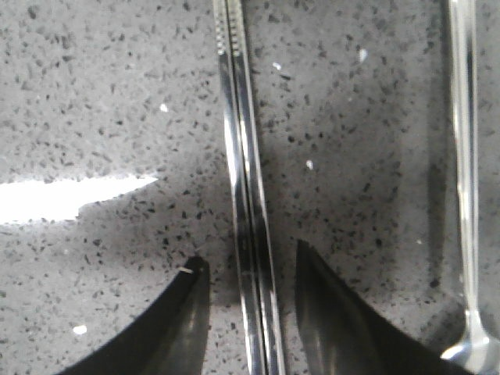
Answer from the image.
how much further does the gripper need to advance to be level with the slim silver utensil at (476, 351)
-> 1.5 cm
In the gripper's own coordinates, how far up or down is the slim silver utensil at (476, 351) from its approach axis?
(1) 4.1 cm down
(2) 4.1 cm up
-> (1) 4.1 cm down
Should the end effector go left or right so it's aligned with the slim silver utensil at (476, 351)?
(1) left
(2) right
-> (2) right
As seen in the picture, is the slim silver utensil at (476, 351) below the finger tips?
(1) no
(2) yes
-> (2) yes
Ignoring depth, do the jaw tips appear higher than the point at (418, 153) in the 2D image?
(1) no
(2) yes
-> (1) no
